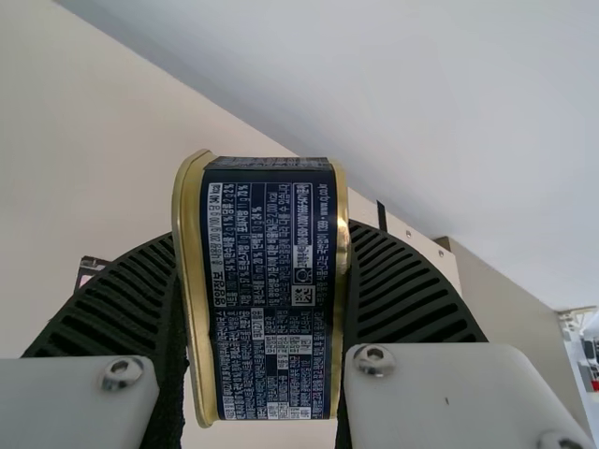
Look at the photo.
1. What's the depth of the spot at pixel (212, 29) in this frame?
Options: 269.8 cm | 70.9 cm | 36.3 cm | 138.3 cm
36.3 cm
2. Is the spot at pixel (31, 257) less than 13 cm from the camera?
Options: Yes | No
No
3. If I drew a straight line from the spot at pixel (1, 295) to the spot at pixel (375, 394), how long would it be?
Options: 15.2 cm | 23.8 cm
23.8 cm
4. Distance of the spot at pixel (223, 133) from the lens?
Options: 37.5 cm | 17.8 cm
37.5 cm
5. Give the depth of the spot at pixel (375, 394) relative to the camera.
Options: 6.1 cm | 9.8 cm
6.1 cm
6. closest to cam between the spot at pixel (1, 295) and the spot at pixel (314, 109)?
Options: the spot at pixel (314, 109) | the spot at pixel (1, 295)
the spot at pixel (1, 295)
